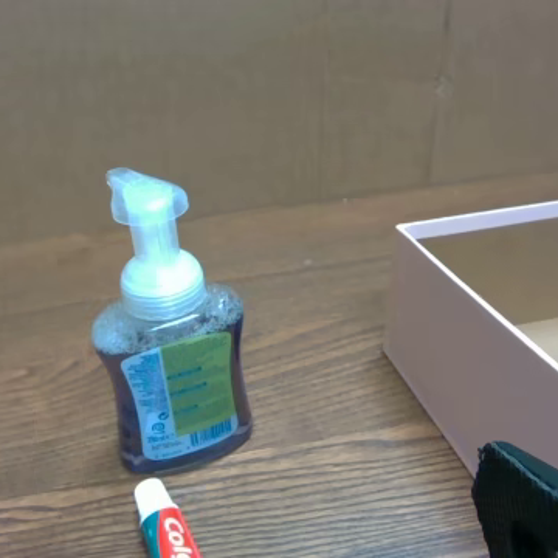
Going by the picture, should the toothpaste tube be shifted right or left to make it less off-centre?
right
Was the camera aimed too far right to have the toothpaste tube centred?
yes
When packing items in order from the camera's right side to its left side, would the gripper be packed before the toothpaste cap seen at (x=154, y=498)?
yes
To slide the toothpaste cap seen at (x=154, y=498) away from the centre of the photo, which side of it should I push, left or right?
right
